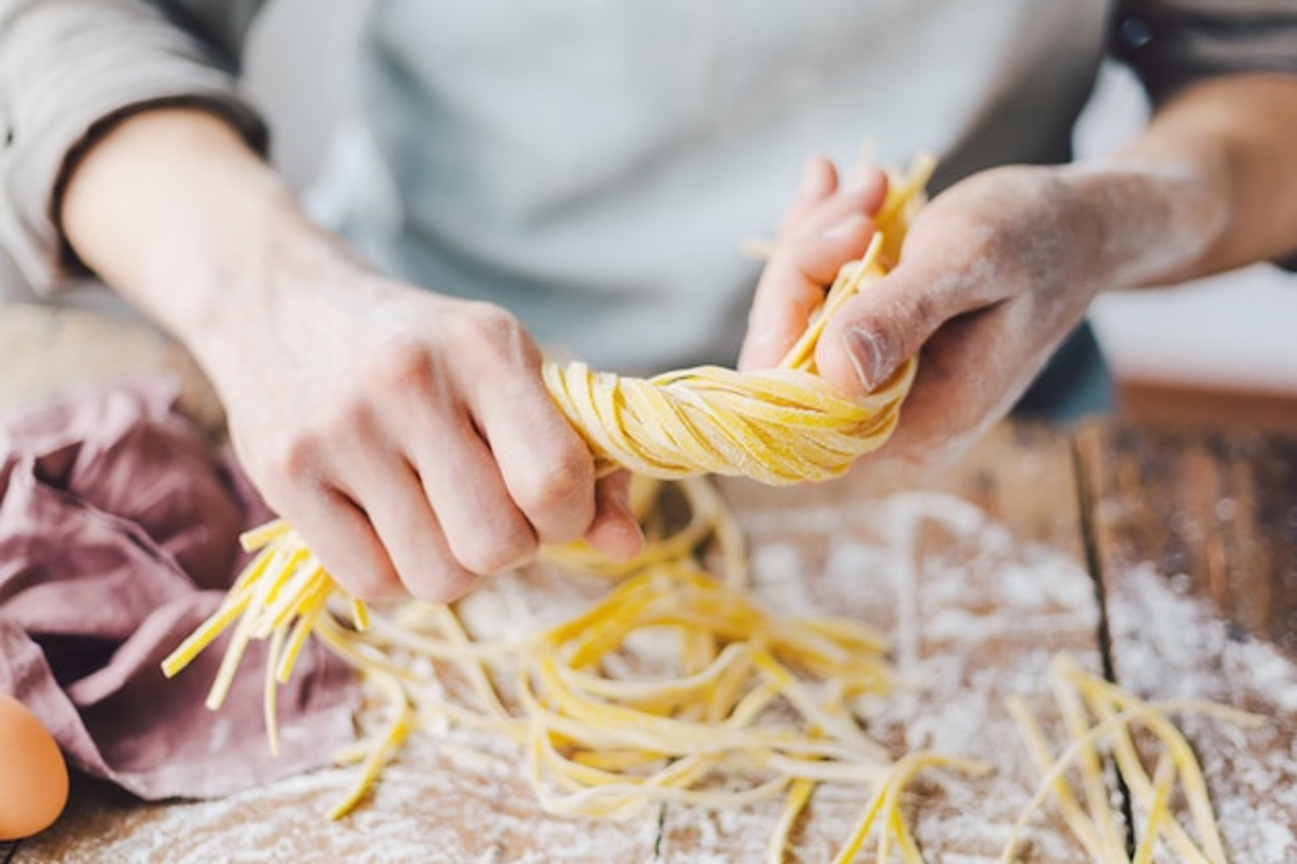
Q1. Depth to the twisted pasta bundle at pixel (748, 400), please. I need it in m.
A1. 0.615 m

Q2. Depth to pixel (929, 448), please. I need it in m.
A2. 0.695 m

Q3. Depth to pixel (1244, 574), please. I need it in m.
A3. 0.759 m

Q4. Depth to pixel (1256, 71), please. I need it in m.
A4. 0.823 m

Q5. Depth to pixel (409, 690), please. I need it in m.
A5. 0.704 m

